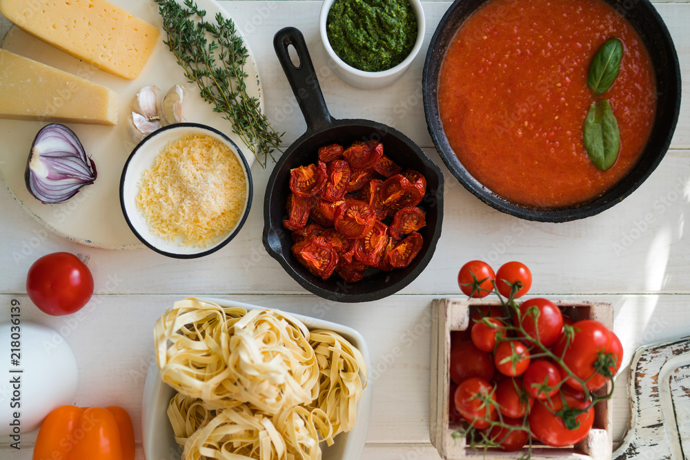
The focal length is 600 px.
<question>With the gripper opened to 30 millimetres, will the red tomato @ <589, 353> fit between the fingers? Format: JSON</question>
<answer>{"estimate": false}</answer>
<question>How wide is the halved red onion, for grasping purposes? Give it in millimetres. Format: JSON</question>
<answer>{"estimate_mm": 66}</answer>
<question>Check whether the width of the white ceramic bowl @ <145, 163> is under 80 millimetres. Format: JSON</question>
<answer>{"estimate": false}</answer>
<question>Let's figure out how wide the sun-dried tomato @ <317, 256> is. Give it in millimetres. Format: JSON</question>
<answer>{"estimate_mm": 29}</answer>
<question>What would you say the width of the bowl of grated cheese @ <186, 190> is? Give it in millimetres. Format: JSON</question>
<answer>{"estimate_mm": 124}</answer>
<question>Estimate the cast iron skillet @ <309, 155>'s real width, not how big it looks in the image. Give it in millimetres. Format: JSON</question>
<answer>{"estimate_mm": 151}</answer>
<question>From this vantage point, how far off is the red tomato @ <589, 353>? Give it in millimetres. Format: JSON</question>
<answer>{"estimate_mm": 449}</answer>
